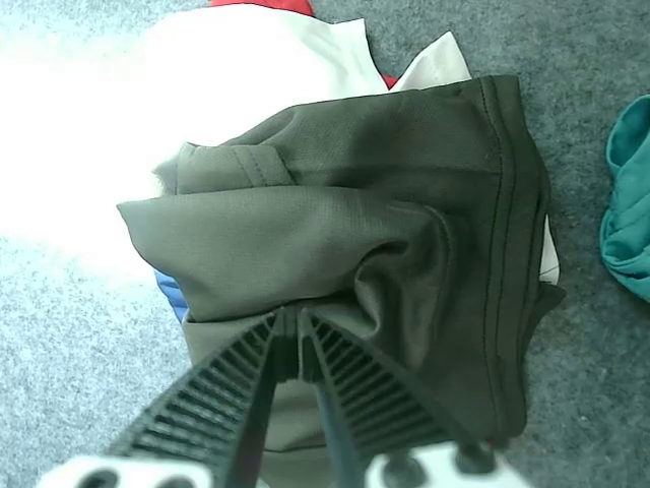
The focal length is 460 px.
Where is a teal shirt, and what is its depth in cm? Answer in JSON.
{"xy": [626, 223], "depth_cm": 23.6}
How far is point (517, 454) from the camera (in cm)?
26.3
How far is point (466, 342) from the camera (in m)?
0.247
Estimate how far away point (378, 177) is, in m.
0.216
